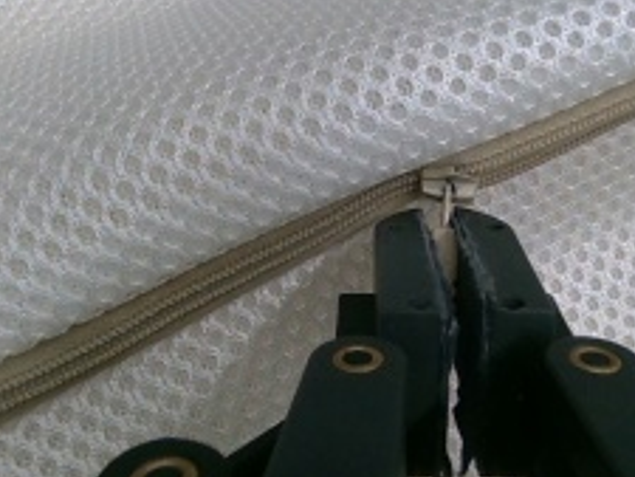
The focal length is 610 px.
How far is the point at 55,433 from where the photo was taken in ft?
0.317

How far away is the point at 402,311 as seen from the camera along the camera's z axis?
72mm

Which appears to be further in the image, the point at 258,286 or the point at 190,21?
the point at 190,21

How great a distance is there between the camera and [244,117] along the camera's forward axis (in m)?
0.090

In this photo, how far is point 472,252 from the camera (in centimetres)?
8.3

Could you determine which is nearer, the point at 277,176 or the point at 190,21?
the point at 277,176

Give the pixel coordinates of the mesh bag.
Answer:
[210, 97]

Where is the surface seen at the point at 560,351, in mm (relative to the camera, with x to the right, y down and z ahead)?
(27, 13, 66)

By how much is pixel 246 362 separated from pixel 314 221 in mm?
25

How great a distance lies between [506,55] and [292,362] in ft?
0.194

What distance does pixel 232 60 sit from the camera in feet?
0.332

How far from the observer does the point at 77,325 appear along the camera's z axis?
0.317 ft

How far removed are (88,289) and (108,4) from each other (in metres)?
0.088

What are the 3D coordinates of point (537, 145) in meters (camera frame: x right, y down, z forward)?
(0.036, -0.015, 0.097)

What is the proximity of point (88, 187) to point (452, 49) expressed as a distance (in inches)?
2.25

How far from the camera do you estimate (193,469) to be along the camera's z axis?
58 millimetres

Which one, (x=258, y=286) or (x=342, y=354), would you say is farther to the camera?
(x=258, y=286)

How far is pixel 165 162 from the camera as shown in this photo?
9.0 centimetres
